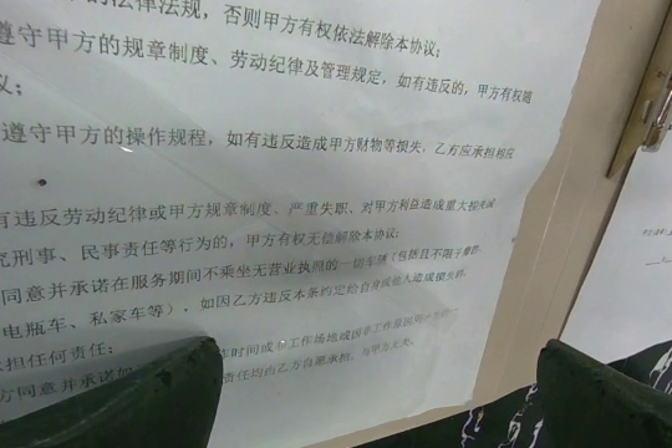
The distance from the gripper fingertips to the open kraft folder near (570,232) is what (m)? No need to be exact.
approx 0.11 metres
